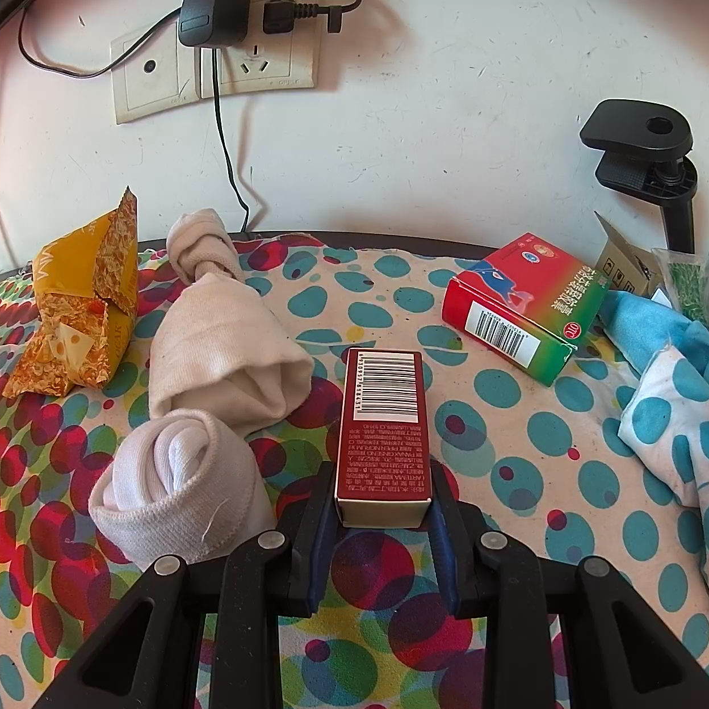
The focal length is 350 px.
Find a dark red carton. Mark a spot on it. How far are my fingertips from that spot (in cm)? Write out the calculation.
Where the fingertips would meet: at (383, 482), depth ≈ 12.9 cm
Dark red carton: at (385, 426), depth ≈ 11.2 cm
Ahead = object depth − fingertip depth = 11.2 − 12.9 = -1.7 cm
Right of the fingertips ≈ 0.0 cm
Down from the fingertips ≈ -2.3 cm
Total distance = √(ahead² + right² + down²) = √((-1.7)² + 0.0² + (-2.3)²) = 2.9 cm
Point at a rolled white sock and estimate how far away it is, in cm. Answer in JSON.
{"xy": [177, 494], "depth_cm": 7.3}
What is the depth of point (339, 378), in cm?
16.2
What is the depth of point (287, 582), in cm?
6.7
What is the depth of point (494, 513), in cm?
12.4
